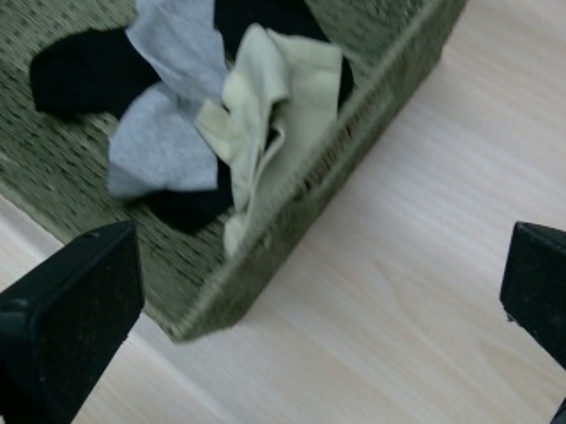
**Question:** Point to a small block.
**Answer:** There isn't a small block in this view.

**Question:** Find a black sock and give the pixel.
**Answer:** [85, 71]

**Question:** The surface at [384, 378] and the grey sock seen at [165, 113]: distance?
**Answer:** That's roughly 237mm.

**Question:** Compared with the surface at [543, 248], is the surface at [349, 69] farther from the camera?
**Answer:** Yes

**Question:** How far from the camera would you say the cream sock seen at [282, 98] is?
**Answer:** Close to 238mm.

